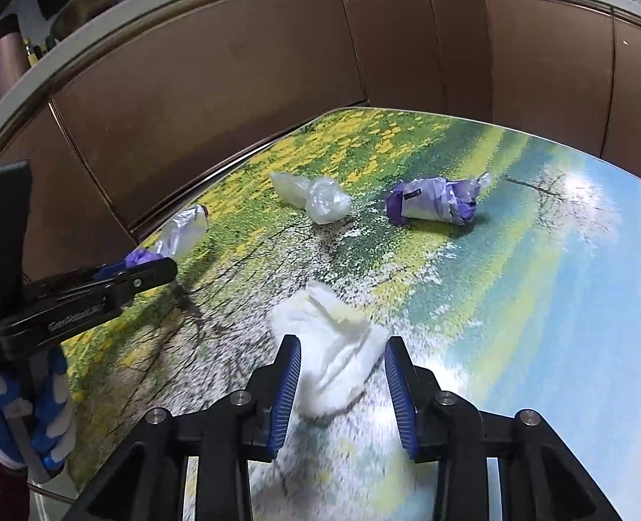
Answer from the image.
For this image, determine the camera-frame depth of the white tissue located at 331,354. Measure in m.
0.146
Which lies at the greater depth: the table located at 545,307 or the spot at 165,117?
spot at 165,117
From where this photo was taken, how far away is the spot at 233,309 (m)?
0.200
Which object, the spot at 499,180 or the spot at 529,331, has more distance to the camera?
spot at 499,180
